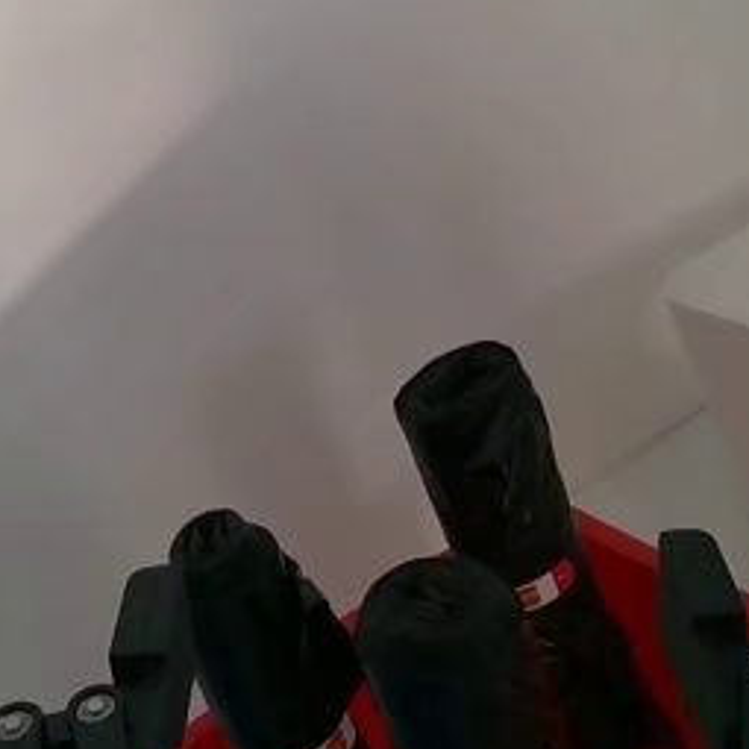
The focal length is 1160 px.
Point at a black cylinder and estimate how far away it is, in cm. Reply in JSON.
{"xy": [450, 656], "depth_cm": 25.2}
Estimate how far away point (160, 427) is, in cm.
49.2
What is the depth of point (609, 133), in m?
0.58
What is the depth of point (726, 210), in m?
0.62
